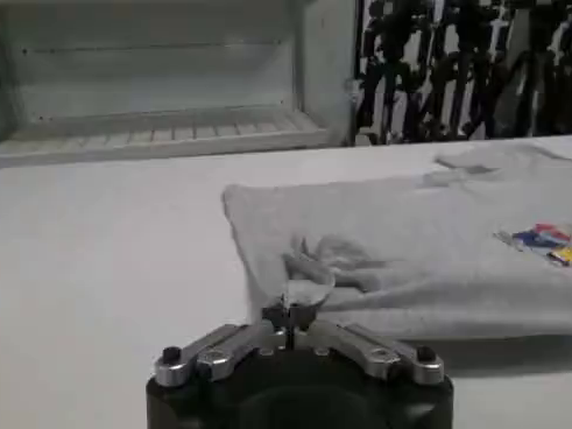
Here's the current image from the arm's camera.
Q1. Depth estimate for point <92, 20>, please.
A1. about 114.2 centimetres

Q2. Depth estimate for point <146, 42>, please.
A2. about 119.9 centimetres

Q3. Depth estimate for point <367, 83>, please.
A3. about 128.7 centimetres

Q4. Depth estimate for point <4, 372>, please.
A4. about 24.1 centimetres

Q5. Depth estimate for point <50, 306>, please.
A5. about 30.3 centimetres

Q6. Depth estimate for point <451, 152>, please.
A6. about 67.5 centimetres

